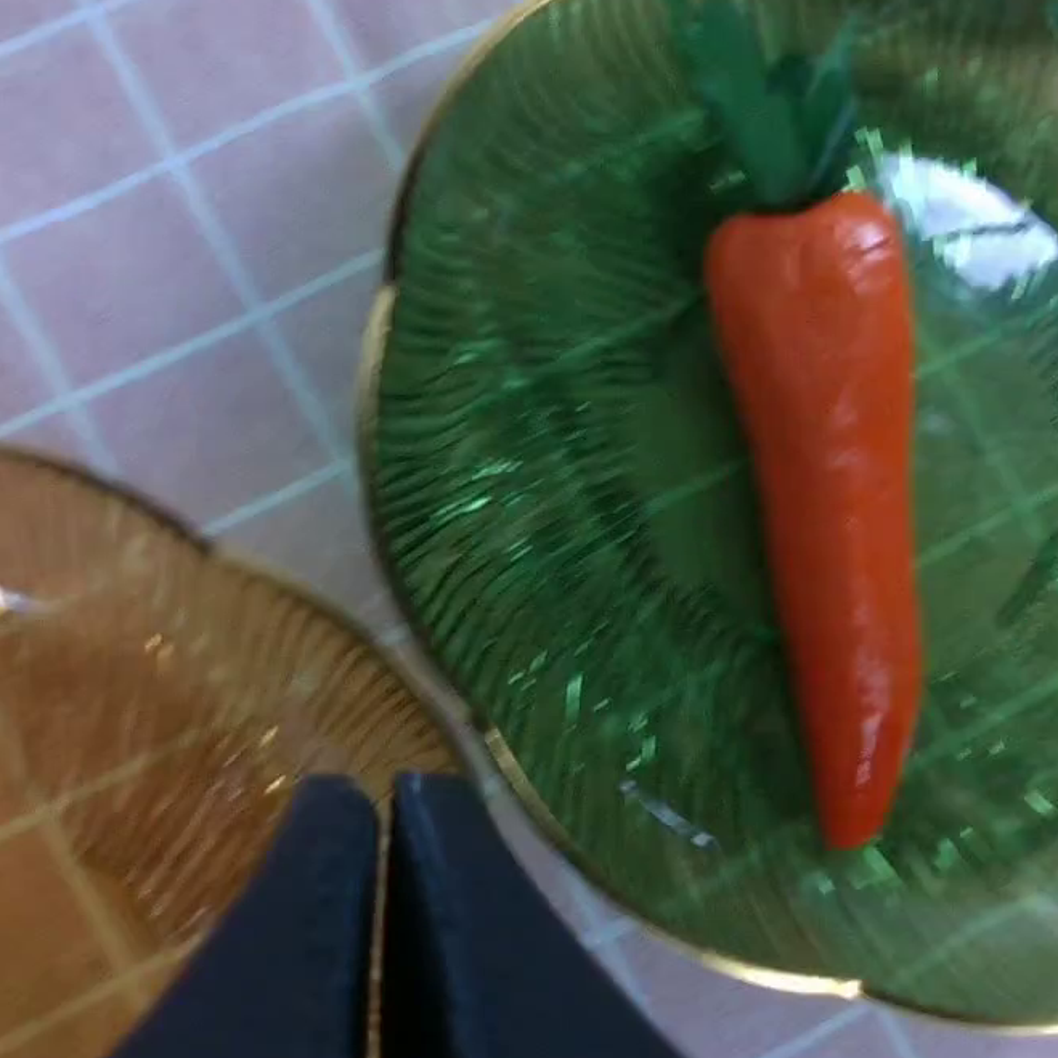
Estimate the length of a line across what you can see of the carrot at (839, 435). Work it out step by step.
True span ≈ 16.2 cm
Edge pixels: (755, 29), (905, 754)
Span in the image = √((905 - 755)² + (754 - 29)²) = 740 px
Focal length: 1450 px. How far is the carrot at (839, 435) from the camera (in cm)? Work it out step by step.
Depth = focal length · true span / span in the image = 1450 · 16.2 / 740 = 31.7 cm
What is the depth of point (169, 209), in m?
0.33
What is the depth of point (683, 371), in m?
0.34
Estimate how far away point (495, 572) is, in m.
0.31
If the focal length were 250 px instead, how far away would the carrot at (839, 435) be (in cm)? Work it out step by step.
Depth = focal length · true span / span in the image = 250 · 16.2 / 740 = 5.5 cm
